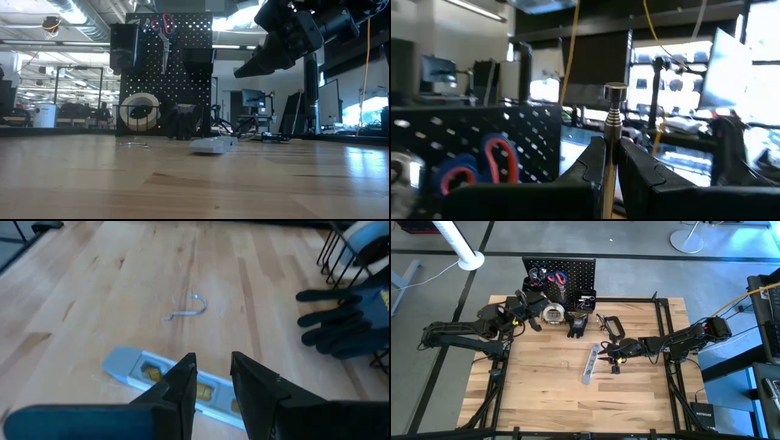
[INFO] in-hand camera vertical offset from the tool axis to the silver level bar located at (132, 366): down 6.2 centimeters
[INFO] side offset from the gripper to the silver level bar located at (132, 366): left 8.1 centimeters
[INFO] the silver level bar located at (132, 366) forward distance from tips along the gripper's pointing direction: 9.9 centimeters
